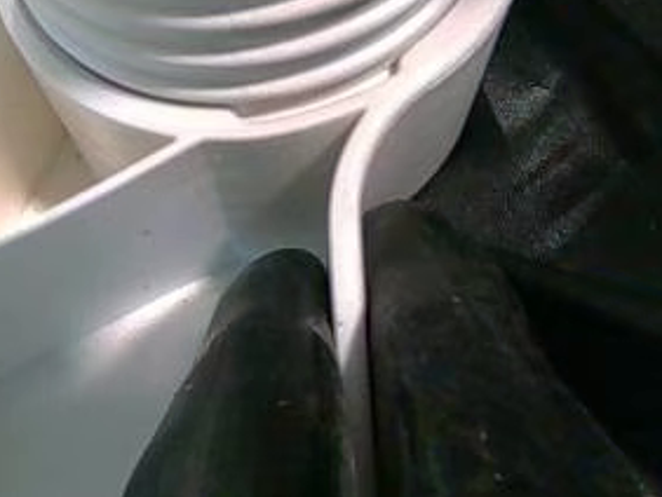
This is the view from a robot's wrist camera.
Q: How far does the camera sit from point (517, 106) in inches? No need to be exact. Leave out the unit.
A: 5
Q: From the camera, how far is point (66, 329) in inches? No need to be exact. Leave out the unit.
A: 5
Q: Find the real distance, not the image one, between point (88, 329) and point (259, 491). I need it in inches. No need to be exact. Leave out the unit.
A: 3
Q: Work out how far point (468, 371) is from point (158, 221). I need it in inches. No need to be exact. Leave out the unit.
A: 2
Q: Is point (259, 491) nearer to the point the photo was taken from than point (88, 329)? Reply YES or NO.
A: YES
